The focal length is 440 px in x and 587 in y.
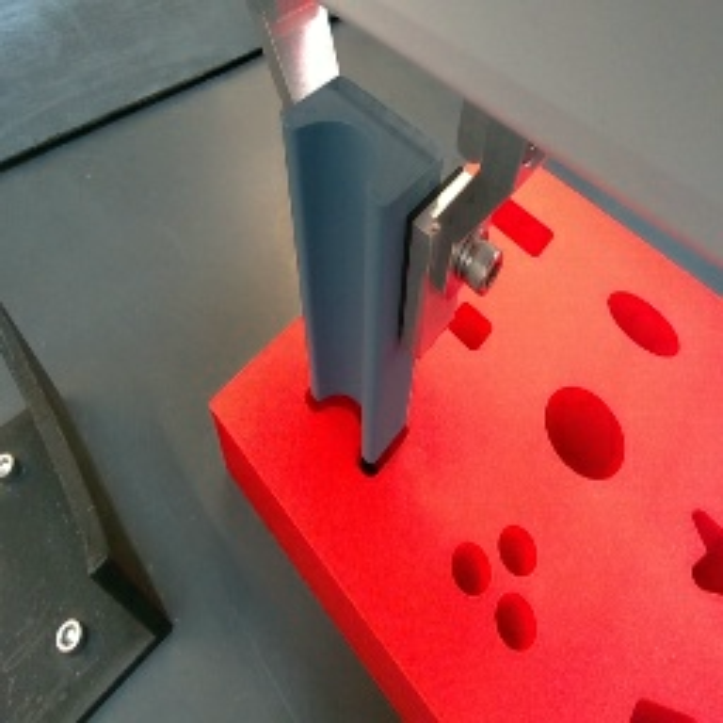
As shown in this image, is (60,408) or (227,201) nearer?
(60,408)

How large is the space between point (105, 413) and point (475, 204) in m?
0.22

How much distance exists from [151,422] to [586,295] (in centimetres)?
23.8

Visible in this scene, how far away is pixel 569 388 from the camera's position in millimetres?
206

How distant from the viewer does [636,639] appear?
0.517ft

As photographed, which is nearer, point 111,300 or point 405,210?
point 405,210

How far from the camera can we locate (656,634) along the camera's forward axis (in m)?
0.16

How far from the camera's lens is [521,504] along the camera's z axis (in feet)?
0.58

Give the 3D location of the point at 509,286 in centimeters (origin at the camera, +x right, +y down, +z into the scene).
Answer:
(8.2, -3.0, 23.1)

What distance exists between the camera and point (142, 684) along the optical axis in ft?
0.60

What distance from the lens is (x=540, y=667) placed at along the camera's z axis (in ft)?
0.50

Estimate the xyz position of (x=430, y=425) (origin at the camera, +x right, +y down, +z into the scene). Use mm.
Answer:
(34, 21, 191)

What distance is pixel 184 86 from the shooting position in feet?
1.24

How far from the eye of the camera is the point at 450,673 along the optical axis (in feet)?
0.49

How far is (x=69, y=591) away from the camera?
0.626ft

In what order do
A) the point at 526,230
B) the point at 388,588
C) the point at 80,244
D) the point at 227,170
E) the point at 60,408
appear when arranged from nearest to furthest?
1. the point at 388,588
2. the point at 60,408
3. the point at 526,230
4. the point at 80,244
5. the point at 227,170

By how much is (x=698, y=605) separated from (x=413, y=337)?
139mm

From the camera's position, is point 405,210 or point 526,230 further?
point 526,230

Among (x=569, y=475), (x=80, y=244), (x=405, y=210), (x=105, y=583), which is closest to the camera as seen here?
(x=405, y=210)

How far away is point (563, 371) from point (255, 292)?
0.599ft

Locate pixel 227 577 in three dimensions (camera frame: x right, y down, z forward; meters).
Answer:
(-0.059, 0.076, 0.205)

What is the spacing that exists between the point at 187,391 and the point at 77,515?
100 millimetres

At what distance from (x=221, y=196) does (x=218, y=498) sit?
0.575 feet
